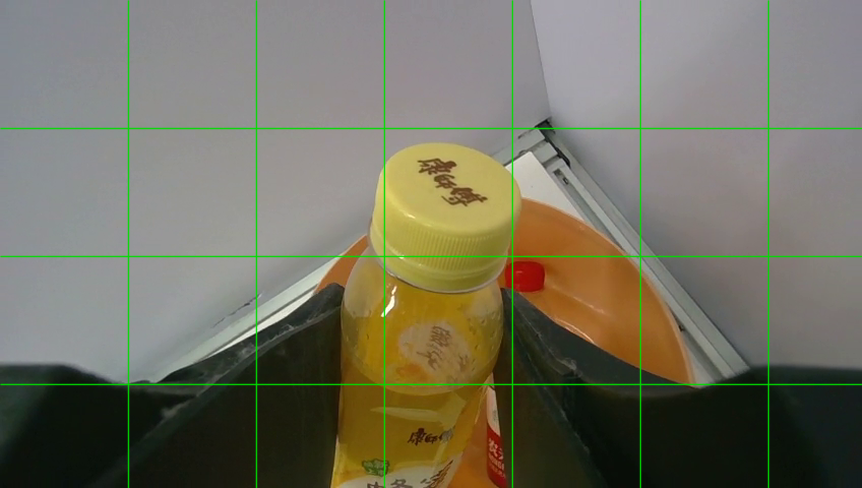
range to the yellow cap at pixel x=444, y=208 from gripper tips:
6.4 centimeters
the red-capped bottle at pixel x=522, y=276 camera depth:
35.3 centimeters
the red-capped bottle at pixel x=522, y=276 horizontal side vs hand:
right
